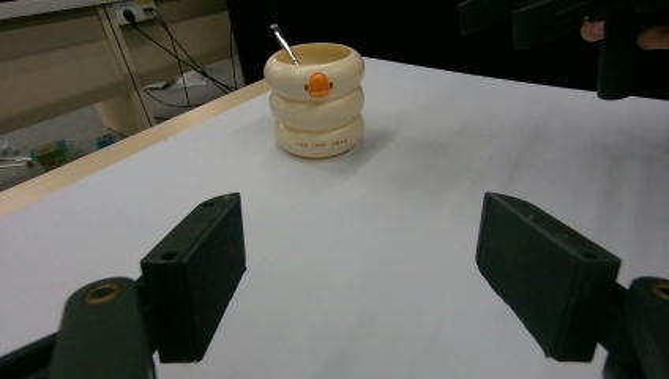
[request] Distance from the cup at pixel [316, 98] to the surface at [472, 245] in m?
[reply] 0.189 m.
[request] what is distance of the cup at pixel [316, 98] to the camera
In m, please.
[reply] 0.324 m.
[request] Depth check: which is nearer the camera, the surface at [526, 16] or the surface at [622, 176]?
[reply] The surface at [526, 16].
[request] Looking at this photo, what's the depth of the surface at [344, 71] in m?
[reply] 0.321 m.
[request] Taking the surface at [584, 308] as the closer one, how much farther is the surface at [120, 217] in m?
[reply] 0.238 m.
[request] Say how far the surface at [584, 308] is from the surface at [622, 176]. In m, please.
[reply] 0.348 m.
[request] What is the depth value of the surface at [177, 19] in m?
[reply] 1.409 m.
[request] Distance, the surface at [177, 19] to the surface at [526, 16] in m?
[reply] 1.552 m.
